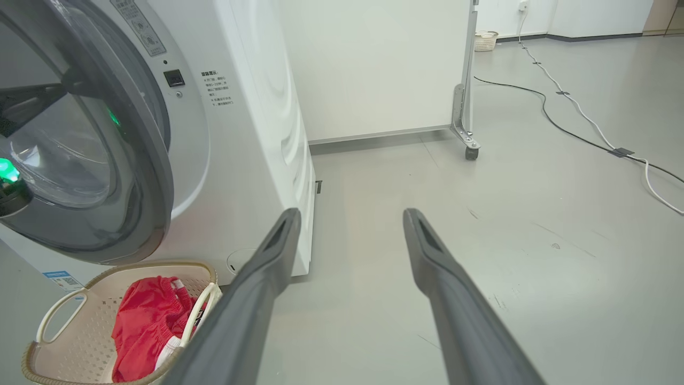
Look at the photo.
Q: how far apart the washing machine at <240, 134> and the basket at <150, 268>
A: 0.343 m
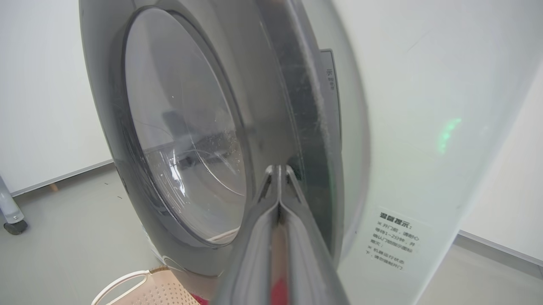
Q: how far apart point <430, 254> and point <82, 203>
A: 1.126 m
